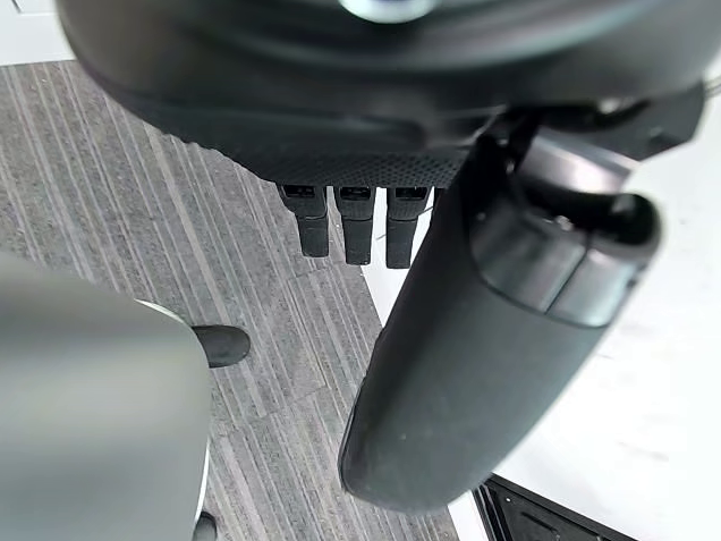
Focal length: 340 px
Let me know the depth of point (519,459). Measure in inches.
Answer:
17.8 inches
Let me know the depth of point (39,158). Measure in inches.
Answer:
20.3 inches
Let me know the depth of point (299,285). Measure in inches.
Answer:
24.9 inches
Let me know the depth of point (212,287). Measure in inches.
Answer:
22.6 inches
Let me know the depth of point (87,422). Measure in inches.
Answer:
2.4 inches
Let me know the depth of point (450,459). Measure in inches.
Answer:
2.3 inches
